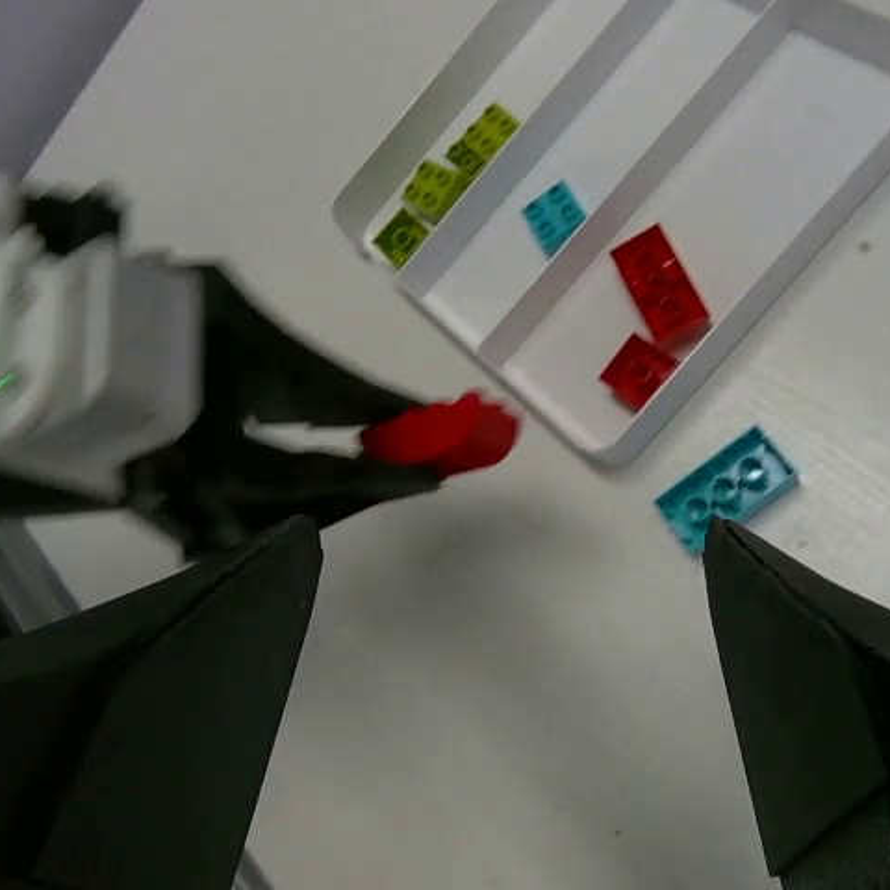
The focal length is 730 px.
Moving sideways at a steady speed, the blue brick at (750, 473) would exit the picture quickest by heading which way, left or right? -> right
Which side of the frame should the arm head for if it wants to avoid the small red lego at (642, 366): right or left? -> left
